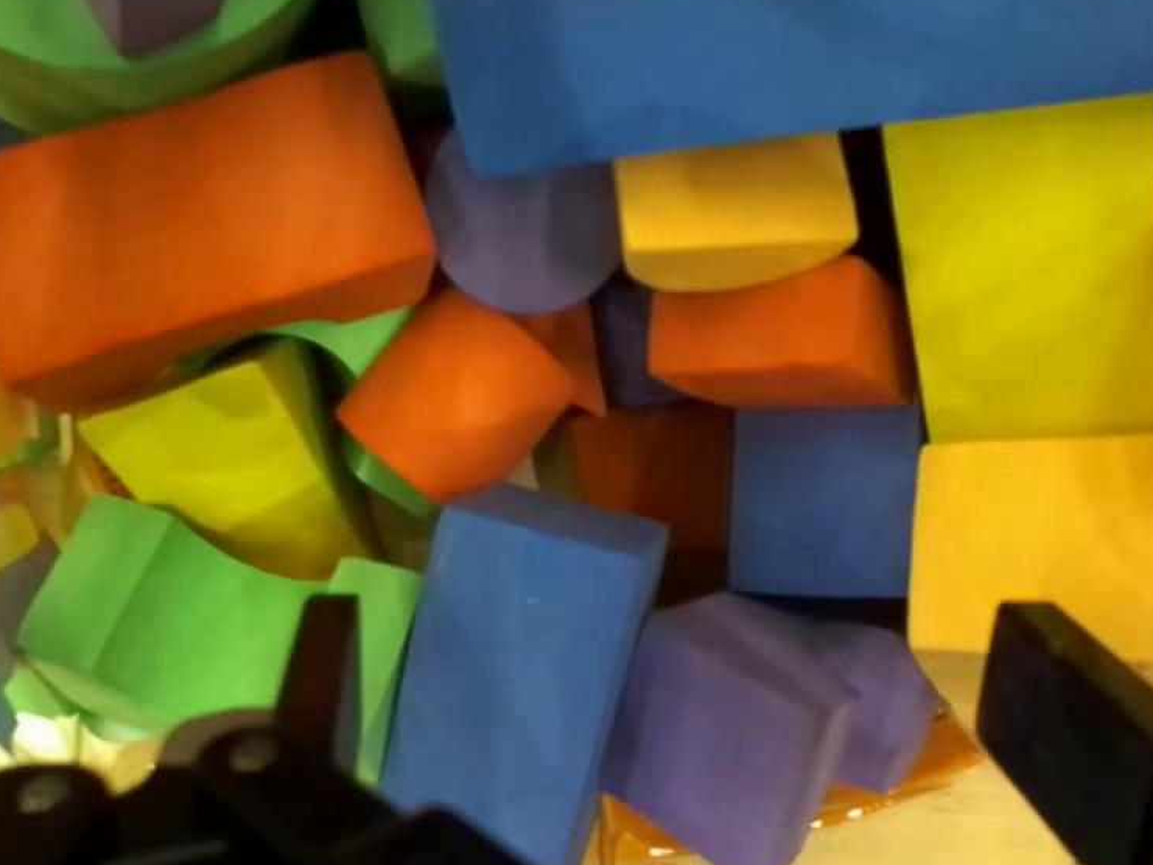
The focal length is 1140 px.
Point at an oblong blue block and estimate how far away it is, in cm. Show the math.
Pixel: (528, 641)
Opposite edges: (408, 650), (616, 706)
Span in the image = sqrt((616 - 408)^2 + (706 - 650)^2) = 215 px
Physical span ≈ 3.9 cm
Depth = focal length * physical span / span in the image = 1140 * 3.9 / 215 = 20.7 cm
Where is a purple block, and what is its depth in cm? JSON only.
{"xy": [721, 728], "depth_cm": 20.7}
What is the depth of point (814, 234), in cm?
18.3
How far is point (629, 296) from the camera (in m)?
0.237
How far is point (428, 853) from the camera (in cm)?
9.2
